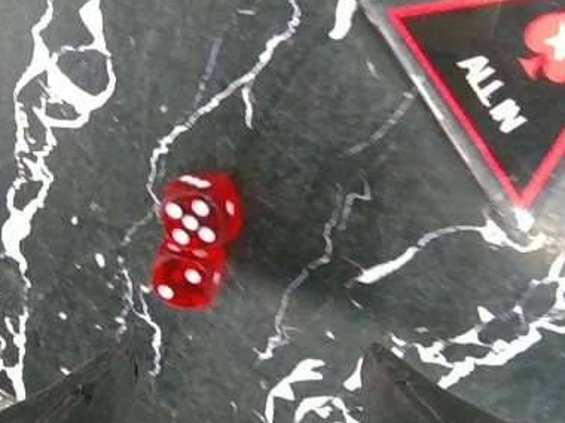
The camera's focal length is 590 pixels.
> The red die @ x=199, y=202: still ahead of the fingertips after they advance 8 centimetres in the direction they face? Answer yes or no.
no
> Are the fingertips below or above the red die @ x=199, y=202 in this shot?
below
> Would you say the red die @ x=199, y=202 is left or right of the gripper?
left
